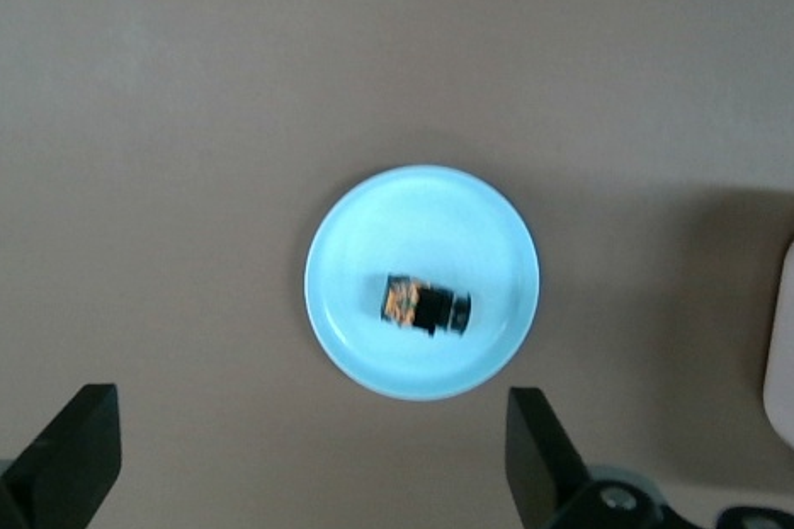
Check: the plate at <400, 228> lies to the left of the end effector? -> no
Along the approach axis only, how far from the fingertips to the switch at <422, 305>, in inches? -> about 13.4 inches
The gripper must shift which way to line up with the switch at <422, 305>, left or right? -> right
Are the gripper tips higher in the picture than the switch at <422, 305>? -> no
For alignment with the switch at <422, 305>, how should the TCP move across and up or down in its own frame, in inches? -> 2.5 inches right, 2.7 inches down
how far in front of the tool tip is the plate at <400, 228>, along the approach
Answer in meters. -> about 0.369 meters
